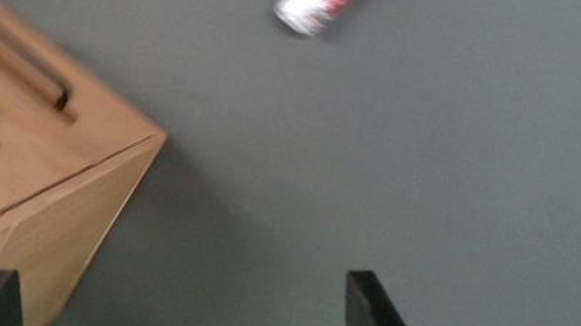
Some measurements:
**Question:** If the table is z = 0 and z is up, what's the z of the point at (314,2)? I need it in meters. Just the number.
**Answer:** 0.047

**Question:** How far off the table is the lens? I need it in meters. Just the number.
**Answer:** 0.676

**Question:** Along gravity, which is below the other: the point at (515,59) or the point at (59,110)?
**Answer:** point at (515,59)

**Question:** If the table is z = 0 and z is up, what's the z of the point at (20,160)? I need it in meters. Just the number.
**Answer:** 0.251

